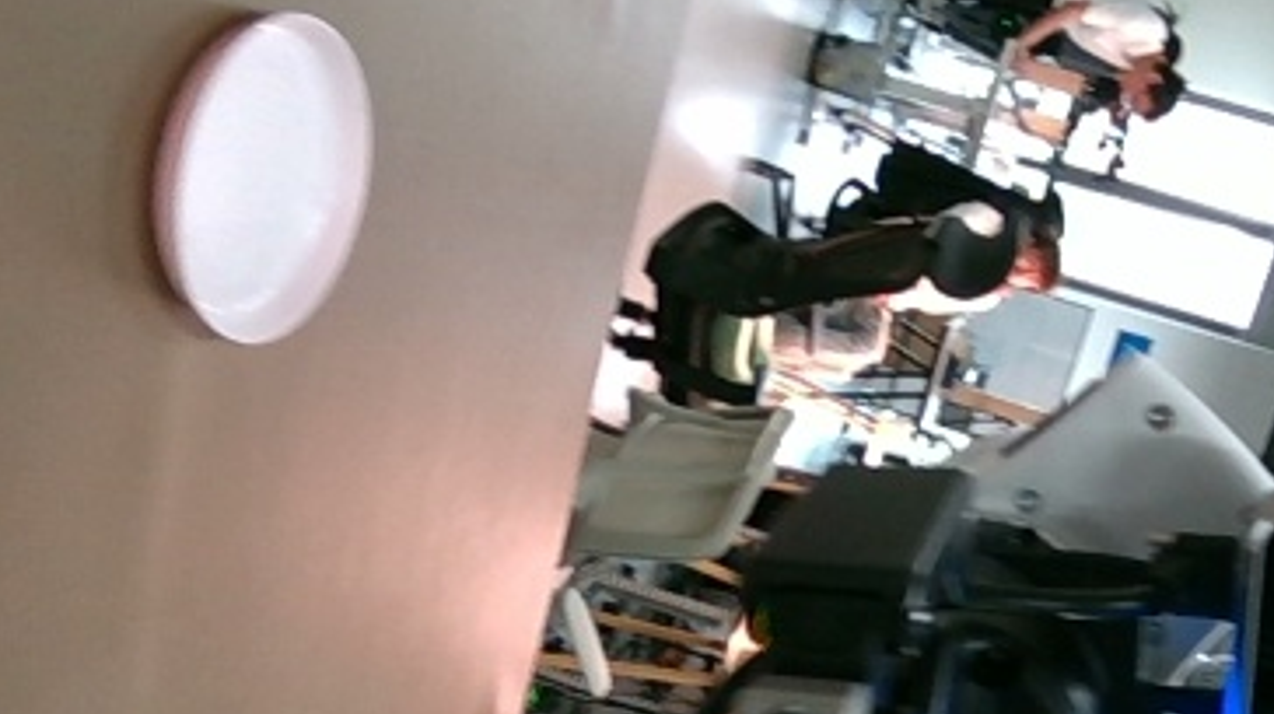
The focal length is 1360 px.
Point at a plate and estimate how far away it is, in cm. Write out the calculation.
Location: (264, 152)
Edges: (262, 19), (262, 341)
Span in the image = 341 − 19 = 322 px
Actual span ≈ 18.5 cm
Depth = focal length × actual span ÷ span in the image = 1360 × 18.5 ÷ 322 = 78.1 cm
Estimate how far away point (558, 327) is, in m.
1.36
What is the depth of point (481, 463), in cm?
127.9
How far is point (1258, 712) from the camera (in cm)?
29.5
